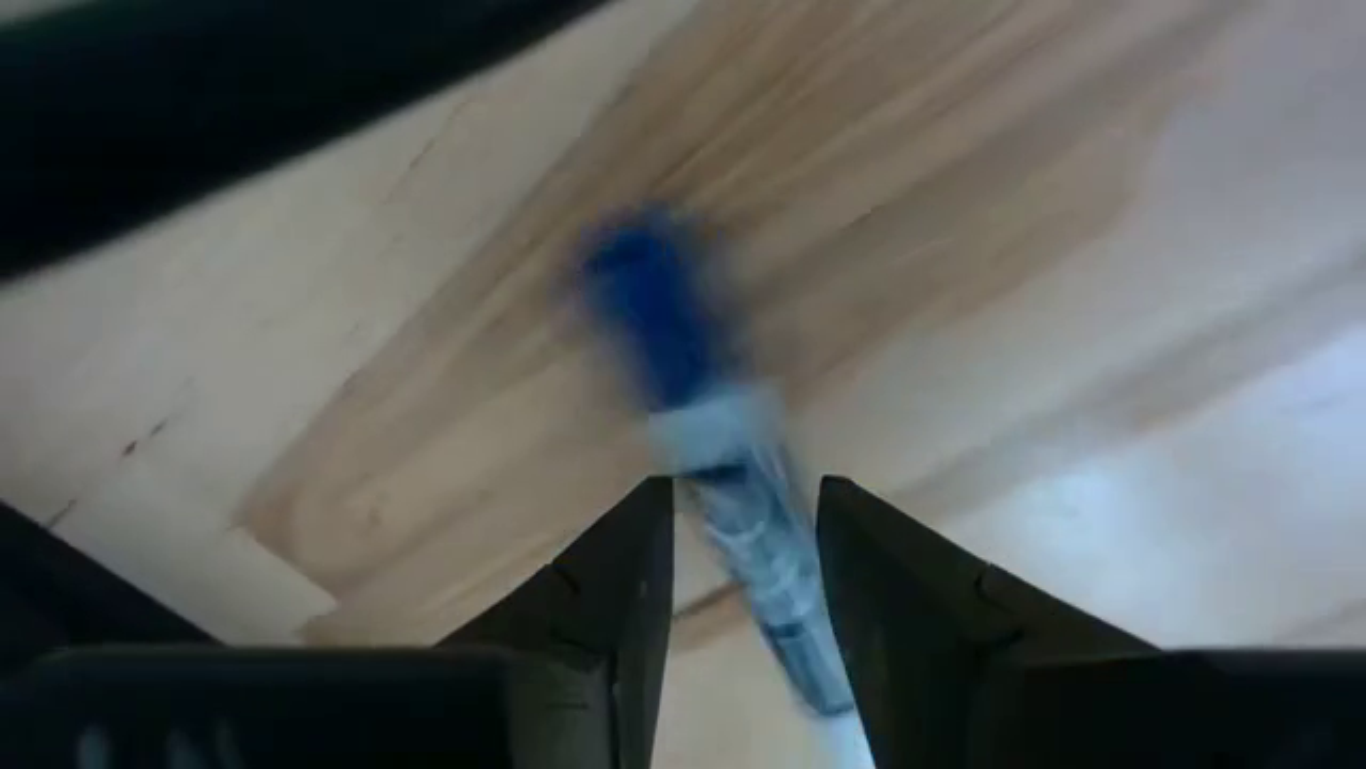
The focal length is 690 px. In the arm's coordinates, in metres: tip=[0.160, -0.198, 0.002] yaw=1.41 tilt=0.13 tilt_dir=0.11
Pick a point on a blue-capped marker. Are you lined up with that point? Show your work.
Blue-capped marker: at (716, 490)
Where the gripper would land: (746, 483)
Offset right in the picture: about -0.005 m
Offset up in the picture: about -0.002 m
Picture right, in the arm's axes = (cos(yaw), sin(yaw)) = (cos(1.41), sin(1.41)) = (0.160, 0.987)
Picture up, in the arm's axes = (-sin(yaw), cos(yaw)) = (-0.987, 0.160)
Move = offset right * picture right + offset up * picture up = -0.005 * (0.160, 0.987) + (-0.002) * (-0.987, 0.160) = (0.001, -0.005) m
New position = tip + move = (0.160, -0.198) + (0.001, -0.005) = (0.161, -0.203) m
Distance to move = sqrt(0.001^2 + (-0.005)^2) = 0.005 m
Lined up (within 0.02 m)? 0.005 < 0.02, so yes
